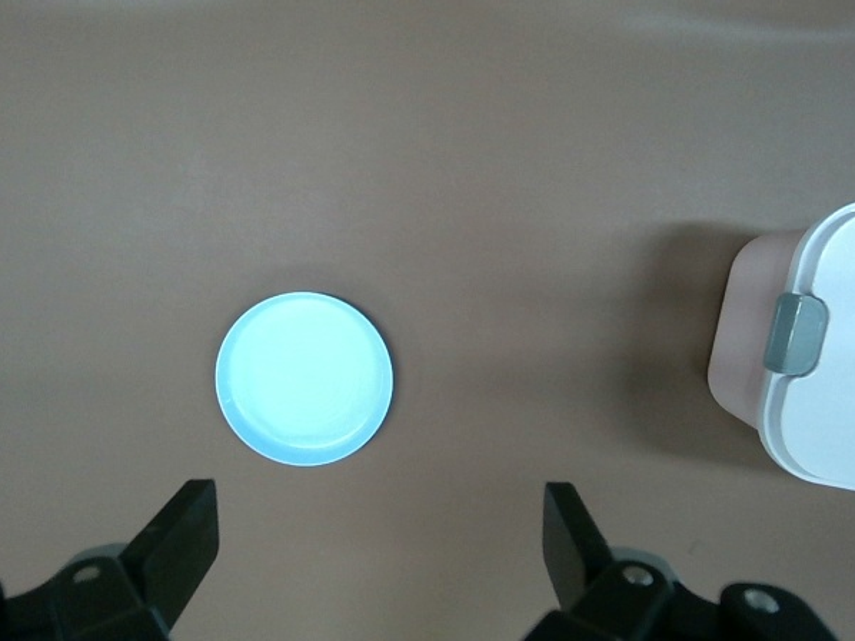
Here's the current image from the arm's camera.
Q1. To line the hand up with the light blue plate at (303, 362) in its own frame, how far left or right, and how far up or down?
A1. left 10.9 centimetres, then down 3.9 centimetres

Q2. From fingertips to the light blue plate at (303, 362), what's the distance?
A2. 44.3 centimetres

